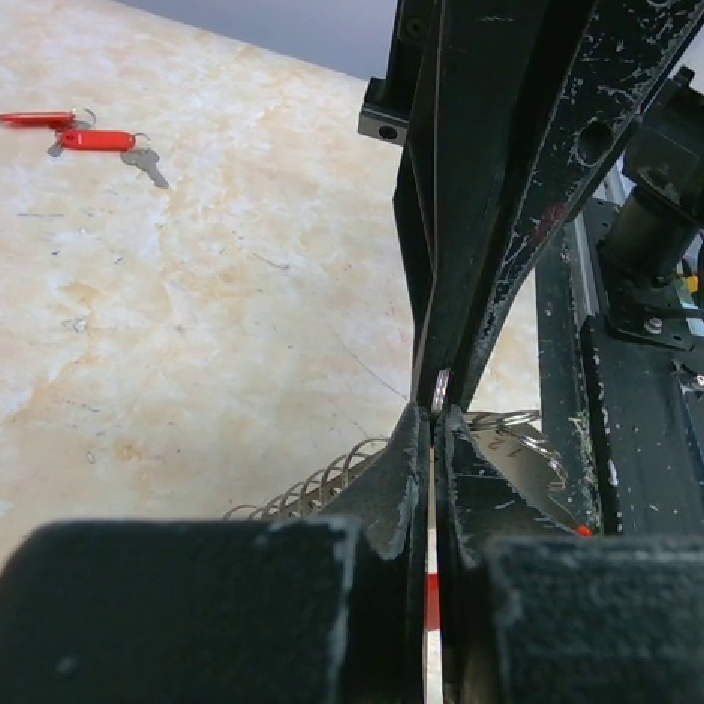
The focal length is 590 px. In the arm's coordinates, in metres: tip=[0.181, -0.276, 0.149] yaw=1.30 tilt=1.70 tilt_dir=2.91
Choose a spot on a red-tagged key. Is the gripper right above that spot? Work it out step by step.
Red-tagged key: at (113, 141)
Spot straight below the gripper: (364, 632)
Gap right in the image ≈ -0.225 m
Gap up in the image ≈ 0.320 m
Image right, in the arm's axes = (cos(yaw), sin(yaw)) = (cos(1.30), sin(1.30)) = (0.267, 0.964)
Image up, in the arm's axes = (-sin(yaw), cos(yaw)) = (-0.964, 0.267)
Move = gap right × image right + gap up × image up = -0.225 × (0.267, 0.964) + 0.320 × (-0.964, 0.267) = (-0.369, -0.131) m
New position = tip + move = (0.181, -0.276) + (-0.369, -0.131) = (-0.188, -0.407) m
Distance to move = √((-0.369)² + (-0.131)²) = 0.392 m
Lined up (within 0.02 m)? 0.392 ≥ 0.02, so no
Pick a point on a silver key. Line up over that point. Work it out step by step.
Silver key: at (143, 158)
Spot straight below the gripper: (364, 632)
Gap right in the image ≈ -0.201 m
Gap up in the image ≈ 0.314 m
Image right, in the arm's axes = (cos(yaw), sin(yaw)) = (cos(1.30), sin(1.30)) = (0.267, 0.964)
Image up, in the arm's axes = (-sin(yaw), cos(yaw)) = (-0.964, 0.267)
Move = gap right × image right + gap up × image up = -0.201 × (0.267, 0.964) + 0.314 × (-0.964, 0.267) = (-0.356, -0.110) m
New position = tip + move = (0.181, -0.276) + (-0.356, -0.110) = (-0.175, -0.386) m
Distance to move = √((-0.356)² + (-0.110)²) = 0.373 m
Lined up already (within 0.02 m)? 0.373 ≥ 0.02, so no
